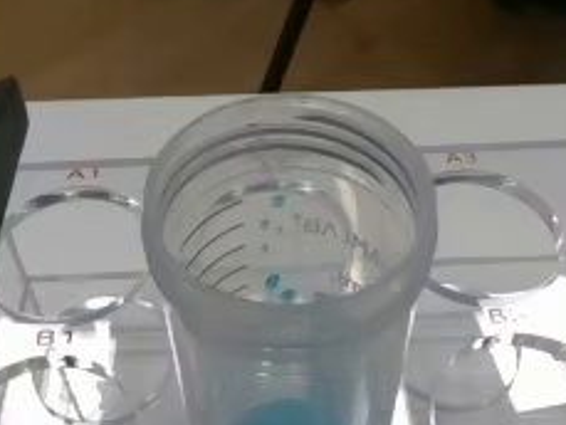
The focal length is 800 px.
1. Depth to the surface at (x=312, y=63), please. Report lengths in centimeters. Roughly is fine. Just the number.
139
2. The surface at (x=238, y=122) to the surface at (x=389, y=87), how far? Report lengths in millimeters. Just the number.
1294
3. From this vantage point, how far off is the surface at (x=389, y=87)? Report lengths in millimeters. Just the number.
1355
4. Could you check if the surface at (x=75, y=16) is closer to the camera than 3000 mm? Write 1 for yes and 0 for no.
1
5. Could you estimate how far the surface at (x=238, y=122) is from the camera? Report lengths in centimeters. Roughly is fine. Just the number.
9
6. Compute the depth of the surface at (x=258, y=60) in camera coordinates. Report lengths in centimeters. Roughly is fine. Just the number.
139
